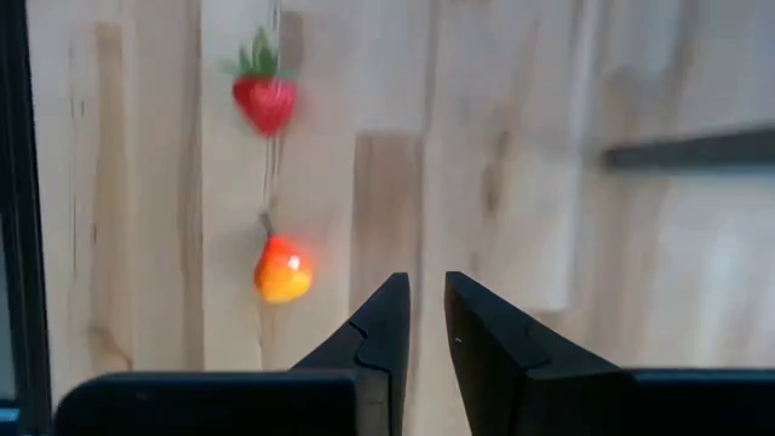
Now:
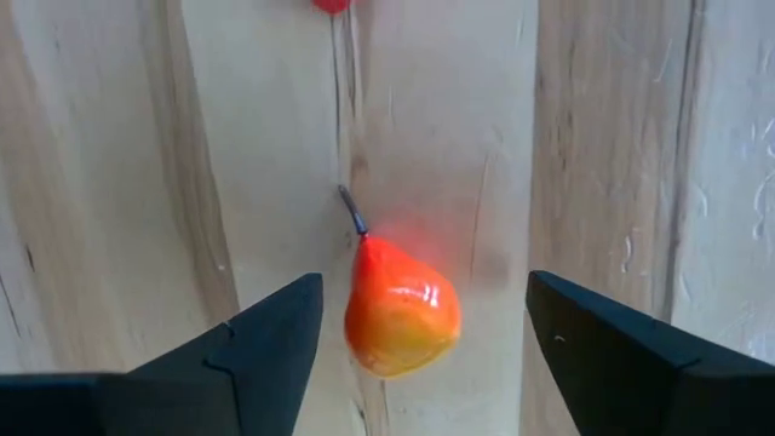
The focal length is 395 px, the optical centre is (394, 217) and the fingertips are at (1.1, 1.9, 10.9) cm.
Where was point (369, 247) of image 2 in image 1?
[272, 240]
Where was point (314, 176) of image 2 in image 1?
[252, 206]
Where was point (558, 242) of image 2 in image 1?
[365, 244]
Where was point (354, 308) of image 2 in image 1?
[259, 264]
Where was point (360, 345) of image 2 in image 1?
[259, 283]
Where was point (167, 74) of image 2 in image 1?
[190, 148]
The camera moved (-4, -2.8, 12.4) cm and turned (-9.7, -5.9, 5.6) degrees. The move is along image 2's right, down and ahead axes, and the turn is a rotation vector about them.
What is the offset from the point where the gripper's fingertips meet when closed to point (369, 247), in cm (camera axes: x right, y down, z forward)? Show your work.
Same point in image 1: (272, 240)
Lens distortion: small
With the camera's turn undone = (272, 240) rotated by (9.7, 5.9, -5.6) degrees = (315, 183)
Disparity in y = 183 - 247 = -64 px
Pixels from centre = 183 - 217 = -34 px
Depth = (focal length · move down - pixels from centre · move ahead) / disparity = (395 · (-2.8) - (-34) · 12.4) / (-64) = (-1106 - (-421.6)) / (-64) = -684.4 / (-64) = 10.7 cm
Right of the camera = (x - centre x) · depth / focal length = (369 - 394) · 10.7 / 395 = -0.7 cm
Down from the camera = (y - centre y) · depth / focal length = (247 - 217) · 10.7 / 395 = 0.8 cm
Offset = (right, down, depth) - fingertips = (-0.7, 0.8, 10.7) - (1.1, 1.9, 10.9) = (-1.8, -1.1, -0.2) cm
Between the fingers? maybe
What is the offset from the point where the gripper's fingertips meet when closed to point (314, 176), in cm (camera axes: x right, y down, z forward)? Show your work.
Same point in image 1: (252, 206)
Lens distortion: small, but the point shifts too little to triangulate reliably
Depth by eye ≈ 10.7 cm
Right of the camera = (x - centre x) · depth / focal length = (314 - 394) · 10.7 / 395 = -2.2 cm
Down from the camera = (y - centre y) · depth / focal length = (176 - 217) · 10.7 / 395 = -1.1 cm
Offset = (right, down, depth) - fingertips = (-2.2, -1.1, 10.7) - (1.1, 1.9, 10.9) = (-3.3, -3.0, -0.2) cm
Between the fingers? no
